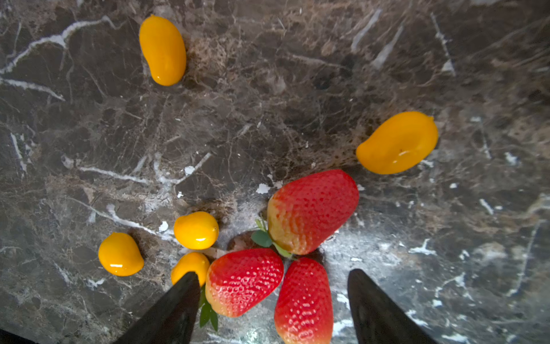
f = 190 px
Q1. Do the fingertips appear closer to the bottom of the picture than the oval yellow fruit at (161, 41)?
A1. yes

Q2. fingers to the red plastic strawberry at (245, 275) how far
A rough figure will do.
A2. around 2 inches

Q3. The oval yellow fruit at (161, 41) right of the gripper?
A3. no

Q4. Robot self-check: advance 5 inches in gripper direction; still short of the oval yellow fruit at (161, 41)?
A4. no

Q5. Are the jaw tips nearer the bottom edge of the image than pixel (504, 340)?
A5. no

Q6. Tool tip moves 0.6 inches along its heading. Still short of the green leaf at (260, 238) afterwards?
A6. yes

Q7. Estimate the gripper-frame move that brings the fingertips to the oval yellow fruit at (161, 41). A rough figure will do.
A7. left 3 inches; up 4 inches; forward 3 inches

